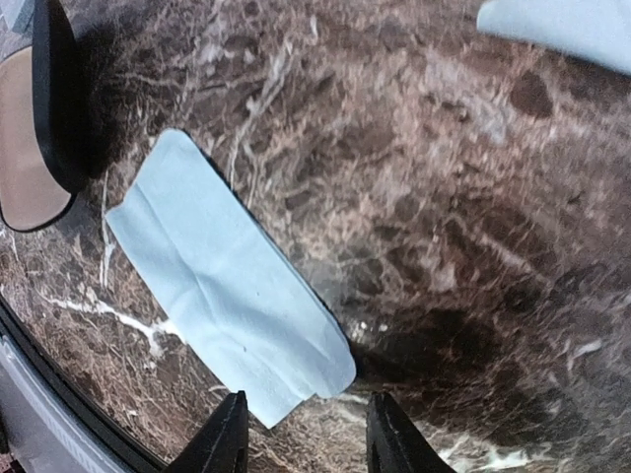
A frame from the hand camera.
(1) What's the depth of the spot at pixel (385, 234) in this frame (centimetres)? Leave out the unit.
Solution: 11.2
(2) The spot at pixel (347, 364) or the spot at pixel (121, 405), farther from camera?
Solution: spot at pixel (121, 405)
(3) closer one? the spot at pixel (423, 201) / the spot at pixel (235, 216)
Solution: spot at pixel (423, 201)
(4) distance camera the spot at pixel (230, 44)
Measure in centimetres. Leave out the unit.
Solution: 13.1
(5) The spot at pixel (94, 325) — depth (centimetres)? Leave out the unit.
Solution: 19.1
